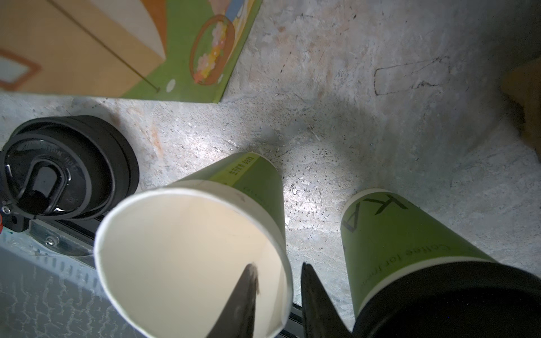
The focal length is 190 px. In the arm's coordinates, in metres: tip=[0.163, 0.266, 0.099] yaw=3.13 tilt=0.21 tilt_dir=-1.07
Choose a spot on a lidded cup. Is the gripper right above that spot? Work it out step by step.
Lidded cup: pixel (409, 248)
Where the gripper would land: (286, 193)
Error right in the picture: about 0.065 m
Error up in the picture: about 0.014 m, after correcting for the viewing angle (in raw pixels, the point is below the landing spot)
Picture right, in the arm's axes = (cos(yaw), sin(yaw)) = (cos(3.13), sin(3.13)) = (-1.000, 0.012)
Picture up, in the arm's axes = (-sin(yaw), cos(yaw)) = (-0.012, -1.000)
Move = error right * picture right + error up * picture up = 0.065 * (-1.000, 0.012) + 0.014 * (-0.012, -1.000) = (-0.065, -0.013) m
Target = tip + move = (0.163, 0.266) + (-0.065, -0.013) = (0.098, 0.253) m
Distance to move = sqrt((-0.065)^2 + (-0.013)^2) = 0.066 m
Lined up (within 0.02 m)? 0.066 >= 0.02, so no
